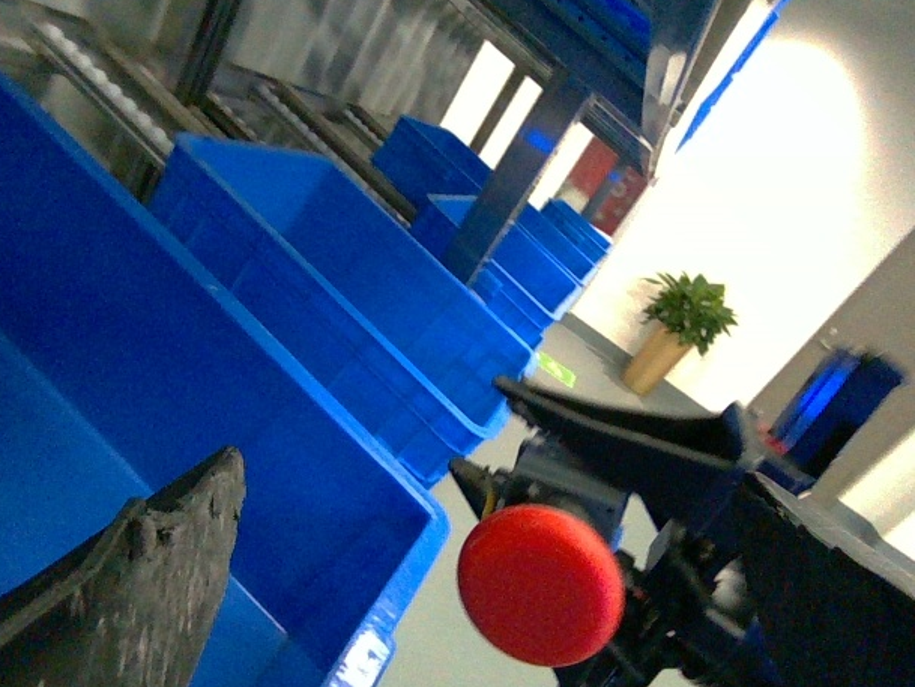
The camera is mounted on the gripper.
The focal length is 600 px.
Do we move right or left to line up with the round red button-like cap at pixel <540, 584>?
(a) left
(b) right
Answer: b
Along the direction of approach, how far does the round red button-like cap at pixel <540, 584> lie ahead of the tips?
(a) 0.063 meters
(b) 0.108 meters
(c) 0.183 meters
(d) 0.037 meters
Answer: d
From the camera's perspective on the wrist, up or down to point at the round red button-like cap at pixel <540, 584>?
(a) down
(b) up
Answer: a
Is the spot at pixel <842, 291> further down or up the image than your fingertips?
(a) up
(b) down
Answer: a
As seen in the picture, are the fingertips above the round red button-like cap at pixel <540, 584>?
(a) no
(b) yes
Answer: b
